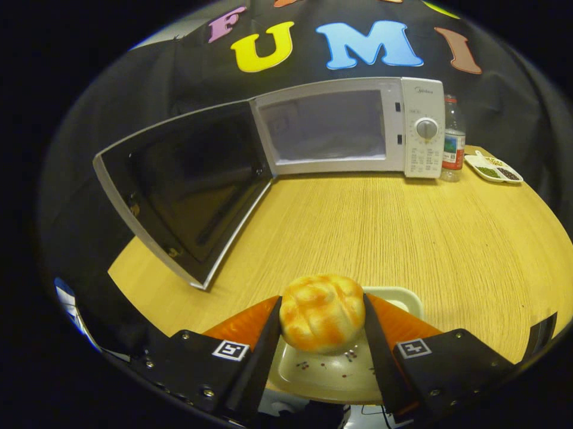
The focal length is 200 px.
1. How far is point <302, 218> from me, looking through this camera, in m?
0.343
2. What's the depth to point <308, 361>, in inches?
5.6
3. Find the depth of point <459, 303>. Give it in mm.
129
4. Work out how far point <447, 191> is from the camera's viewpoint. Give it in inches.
11.1
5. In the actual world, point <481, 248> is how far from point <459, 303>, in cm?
11.0
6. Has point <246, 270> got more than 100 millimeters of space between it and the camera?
yes
